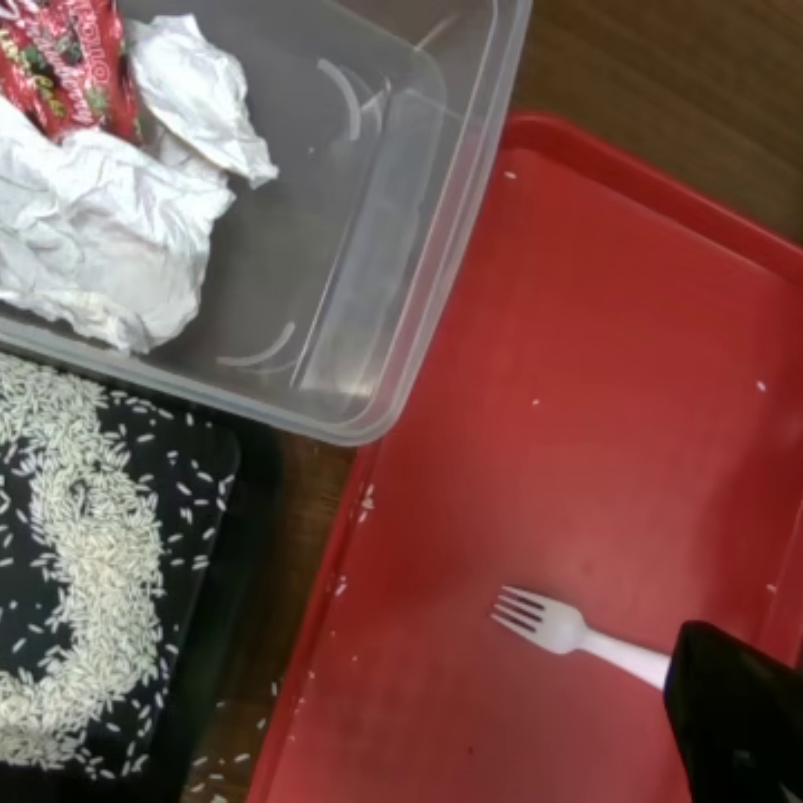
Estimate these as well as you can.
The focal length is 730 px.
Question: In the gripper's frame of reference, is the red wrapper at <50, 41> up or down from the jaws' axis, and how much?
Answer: up by 0.076 metres

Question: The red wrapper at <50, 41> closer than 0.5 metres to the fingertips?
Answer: yep

